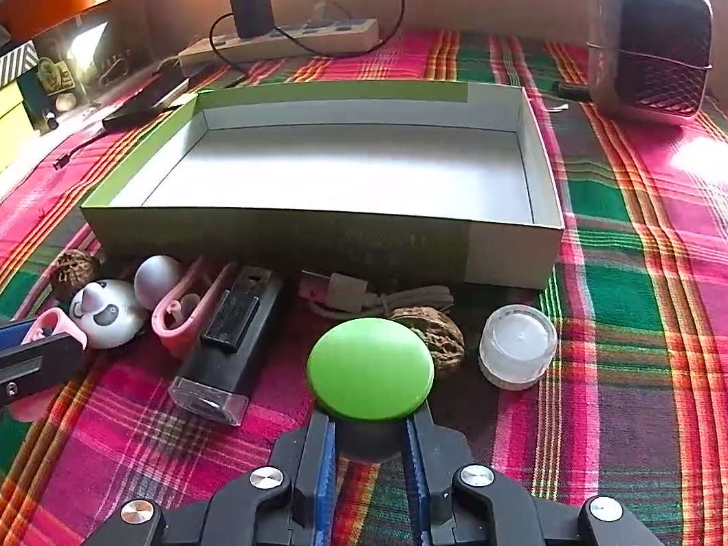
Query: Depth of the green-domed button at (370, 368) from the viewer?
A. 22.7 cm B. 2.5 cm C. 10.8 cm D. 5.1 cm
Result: C
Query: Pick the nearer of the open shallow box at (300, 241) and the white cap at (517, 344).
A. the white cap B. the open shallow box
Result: A
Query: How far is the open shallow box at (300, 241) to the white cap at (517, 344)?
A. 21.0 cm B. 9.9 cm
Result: B
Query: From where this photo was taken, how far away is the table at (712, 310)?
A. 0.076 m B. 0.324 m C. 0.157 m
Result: C
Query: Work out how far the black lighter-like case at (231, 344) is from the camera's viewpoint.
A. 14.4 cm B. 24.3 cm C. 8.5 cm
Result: A
